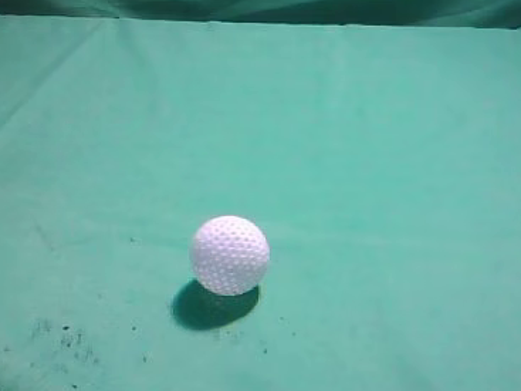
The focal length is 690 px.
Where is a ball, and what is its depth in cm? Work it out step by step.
Location: (232, 253)
Endpoints: (229, 215), (229, 296)
Size in pixels = 296 - 215 = 81 px
Real size ≈ 4.0 cm
Depth = focal length × real size / size in pixels = 690 × 4.0 / 81 = 34.1 cm
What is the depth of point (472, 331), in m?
0.326
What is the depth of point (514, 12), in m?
0.639
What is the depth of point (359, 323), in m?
0.333
